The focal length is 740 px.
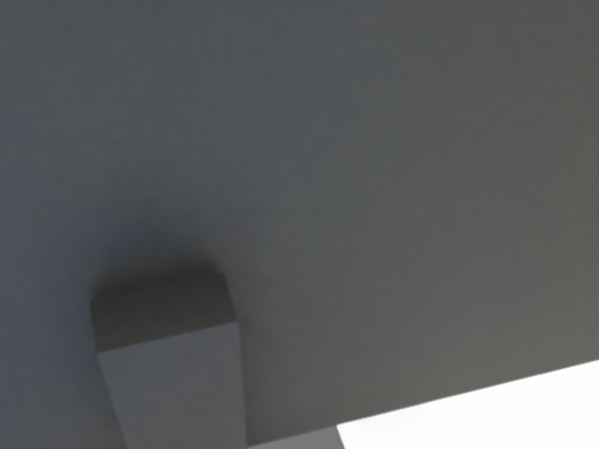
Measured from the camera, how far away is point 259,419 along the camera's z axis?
0.402 metres

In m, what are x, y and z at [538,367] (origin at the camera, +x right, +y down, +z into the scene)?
(0.139, 0.084, 0.453)

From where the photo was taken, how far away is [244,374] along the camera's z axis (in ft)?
1.196

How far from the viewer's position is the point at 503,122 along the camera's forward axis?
0.942 feet

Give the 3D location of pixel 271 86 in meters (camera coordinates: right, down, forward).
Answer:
(-0.009, -0.045, 0.240)

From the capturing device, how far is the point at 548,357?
0.448 metres

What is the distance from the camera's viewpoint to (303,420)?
0.418m

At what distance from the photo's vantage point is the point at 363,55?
0.243 m

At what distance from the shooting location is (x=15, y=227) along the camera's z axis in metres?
0.250

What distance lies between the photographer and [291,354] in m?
0.364

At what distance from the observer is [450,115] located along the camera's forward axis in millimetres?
275
